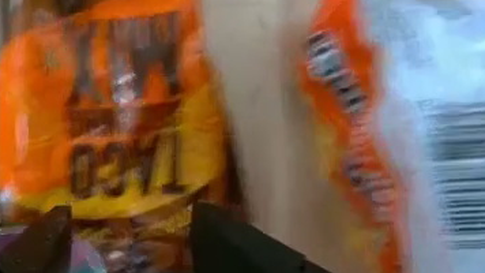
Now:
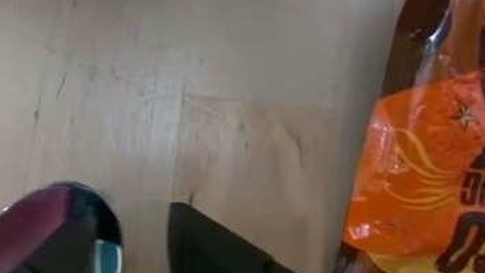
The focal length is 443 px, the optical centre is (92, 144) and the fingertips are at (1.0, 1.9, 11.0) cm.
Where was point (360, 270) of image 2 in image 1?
[12, 210]
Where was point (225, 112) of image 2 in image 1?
out of view
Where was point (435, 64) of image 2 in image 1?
[21, 18]
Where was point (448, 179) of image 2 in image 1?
[53, 118]
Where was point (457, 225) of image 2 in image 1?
[71, 157]
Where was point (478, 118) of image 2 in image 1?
[65, 61]
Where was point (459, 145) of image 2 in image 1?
[52, 87]
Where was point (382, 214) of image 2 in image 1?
[15, 158]
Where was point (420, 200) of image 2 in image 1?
[37, 139]
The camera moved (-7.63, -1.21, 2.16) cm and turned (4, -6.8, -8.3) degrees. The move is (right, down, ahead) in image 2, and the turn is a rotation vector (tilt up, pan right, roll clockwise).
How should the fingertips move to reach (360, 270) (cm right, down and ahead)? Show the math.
Same point in image 1: (12, 210)
Lens distortion: small
With the camera's turn undone = (12, 210) rotated by (-4, 6.8, 8.3) degrees = (54, 232)
Shift in x = 54 - 360 = -306 px
Pixels from centre = 54 - 92 = -38 px
Depth = (focal length * move right - pixels from centre * move ahead) / shift = (443 * (-7.63) - (-38) * 2.16) / (-306) = (-3380.09 - (-82.08)) / (-306) = -3298.01 / (-306) = 10.8 cm
Right of the camera = (x - centre x) * depth / focal length = (360 - 92) * 10.8 / 443 = 6.5 cm
Down from the camera = (y - centre y) * depth / focal length = (270 - 144) * 10.8 / 443 = 3.1 cm
Offset = (right, down, depth) - fingertips = (6.5, 3.1, 10.8) - (1.0, 1.9, 11.0) = (5.5, 1.2, -0.2) cm
Between the fingers? no
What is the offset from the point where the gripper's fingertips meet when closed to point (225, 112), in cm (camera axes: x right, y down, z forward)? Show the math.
Same point in image 1: out of view, so can't triangulate
Depth: about 12.4 cm
Right of the camera = (x - centre x) * depth / focal length = (225 - 92) * 12.4 / 443 = 3.7 cm
Down from the camera = (y - centre y) * depth / focal length = (112 - 144) * 12.4 / 443 = -0.9 cm
Offset = (right, down, depth) - fingertips = (3.7, -0.9, 12.4) - (1.0, 1.9, 11.0) = (2.7, -2.8, 1.4) cm
Between the fingers? no
